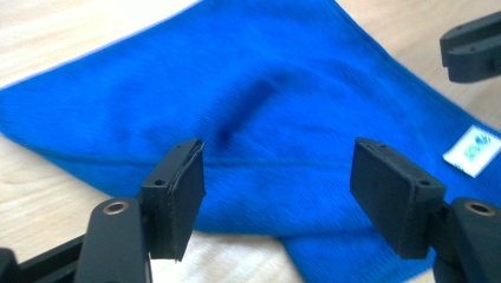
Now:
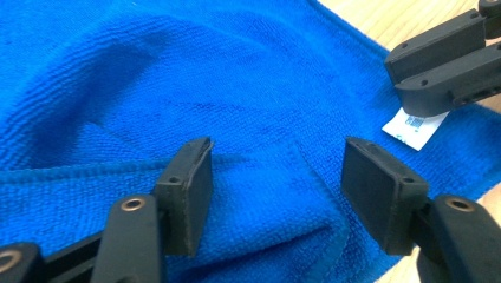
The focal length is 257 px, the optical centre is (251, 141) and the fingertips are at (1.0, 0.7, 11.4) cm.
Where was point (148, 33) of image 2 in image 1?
[277, 74]
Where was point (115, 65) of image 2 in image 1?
[253, 94]
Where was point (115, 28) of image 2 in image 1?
[259, 70]
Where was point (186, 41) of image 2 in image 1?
[298, 81]
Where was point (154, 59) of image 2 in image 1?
[277, 93]
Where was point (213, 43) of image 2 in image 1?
[315, 83]
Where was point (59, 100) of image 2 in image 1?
[227, 116]
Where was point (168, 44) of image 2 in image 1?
[287, 82]
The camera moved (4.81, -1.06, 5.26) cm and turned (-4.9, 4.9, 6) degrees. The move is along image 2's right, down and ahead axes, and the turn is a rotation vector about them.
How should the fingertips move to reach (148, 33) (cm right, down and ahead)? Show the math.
In image 1: (277, 74)
Lens distortion: small
Without the rotation = (277, 74) rotated by (4.9, -4.9, -6) degrees = (247, 49)
Disparity in x = 247 - 148 = 99 px
Pixels from centre = 247 - 251 = -4 px
Depth = (focal length * move right - pixels from centre * move ahead) / disparity = (257 * 4.81 - (-4) * 5.26) / 99 = (1236.17 - (-21.04)) / 99 = 1257.21 / 99 = 12.7 cm
Right of the camera = (x - centre x) * depth / focal length = (148 - 251) * 12.7 / 257 = -5.1 cm
Down from the camera = (y - centre y) * depth / focal length = (33 - 141) * 12.7 / 257 = -5.3 cm
From the fingertips = (right, down, depth) - fingertips = (-5.1, -5.3, 12.7) - (1.0, 0.7, 11.4) = (-6.1, -6.0, 1.3) cm
Between the fingers? no
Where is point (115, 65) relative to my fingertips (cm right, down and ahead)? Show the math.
In image 1: (253, 94)
Lens distortion: small
Without the rotation = (253, 94) rotated by (4.9, -4.9, -6) degrees = (225, 72)
Disparity in x = 225 - 115 = 110 px
Pixels from centre = 225 - 251 = -26 px
Depth = (focal length * move right - pixels from centre * move ahead) / disparity = (257 * 4.81 - (-26) * 5.26) / 110 = (1236.17 - (-136.76)) / 110 = 1372.93 / 110 = 12.5 cm
Right of the camera = (x - centre x) * depth / focal length = (115 - 251) * 12.5 / 257 = -6.6 cm
Down from the camera = (y - centre y) * depth / focal length = (65 - 141) * 12.5 / 257 = -3.7 cm
From the fingertips = (right, down, depth) - fingertips = (-6.6, -3.7, 12.5) - (1.0, 0.7, 11.4) = (-7.6, -4.4, 1.1) cm
Between the fingers? no
